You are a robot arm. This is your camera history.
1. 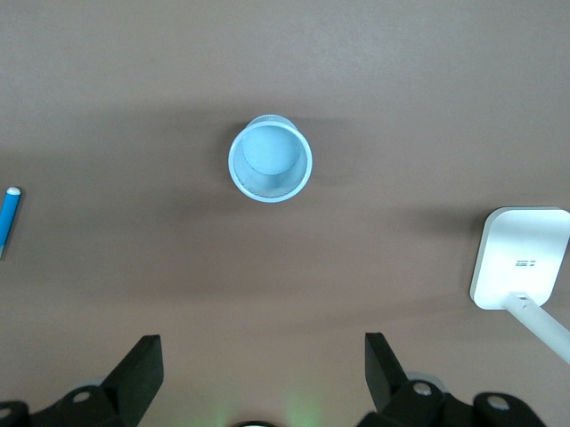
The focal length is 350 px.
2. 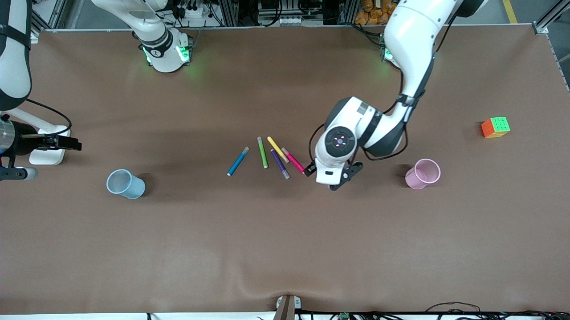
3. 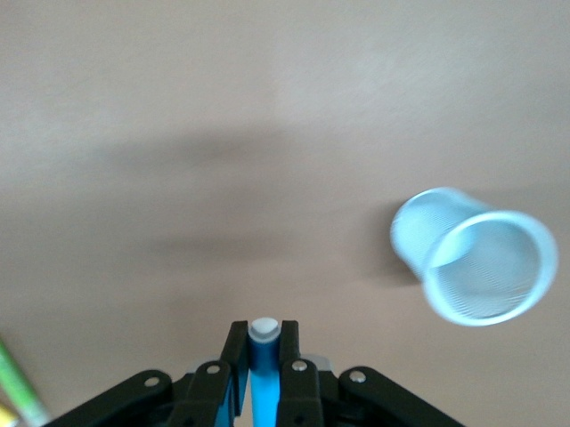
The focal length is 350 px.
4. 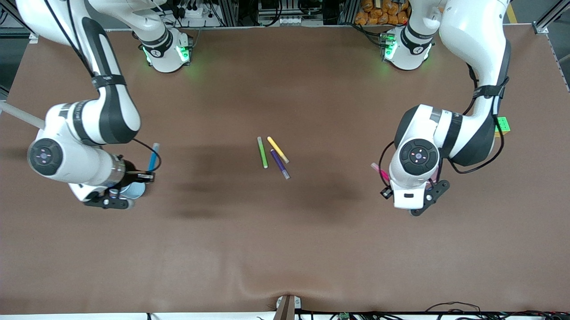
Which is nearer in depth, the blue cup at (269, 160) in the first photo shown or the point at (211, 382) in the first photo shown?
I'd say the blue cup at (269, 160) in the first photo shown.
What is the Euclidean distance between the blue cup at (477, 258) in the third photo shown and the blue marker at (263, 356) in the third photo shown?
It's about 25.6 centimeters.
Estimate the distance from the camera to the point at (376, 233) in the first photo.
50.8 centimeters from the camera.
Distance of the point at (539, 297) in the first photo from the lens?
Estimated at 52.6 centimeters.
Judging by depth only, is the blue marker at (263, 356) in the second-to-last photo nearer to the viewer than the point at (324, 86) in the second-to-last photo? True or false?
True
